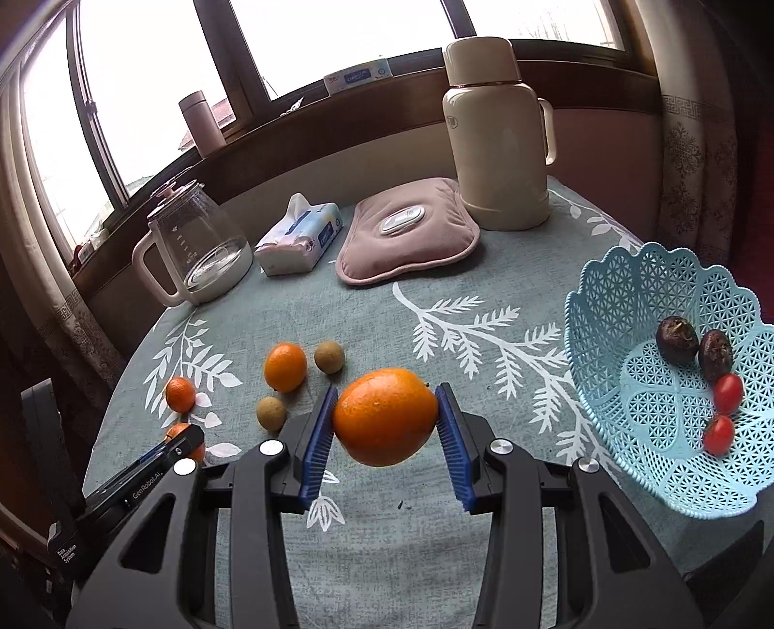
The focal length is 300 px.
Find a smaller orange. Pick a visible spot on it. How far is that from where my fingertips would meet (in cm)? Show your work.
Where the fingertips would meet: at (386, 399), depth ~ 12.9 cm
Smaller orange: at (283, 367), depth ~ 23.8 cm
Ahead = object depth - fingertip depth = 23.8 - 12.9 = 10.9 cm
Right of the fingertips ~ -8.5 cm
Down from the fingertips ~ 0.6 cm
Distance = sqrt(ahead**2 + right**2 + down**2) = sqrt(10.9**2 + (-8.5)**2 + 0.6**2) = 13.8 cm
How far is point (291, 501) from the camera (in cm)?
6.3
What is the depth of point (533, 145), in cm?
27.2
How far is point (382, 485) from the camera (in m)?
0.17
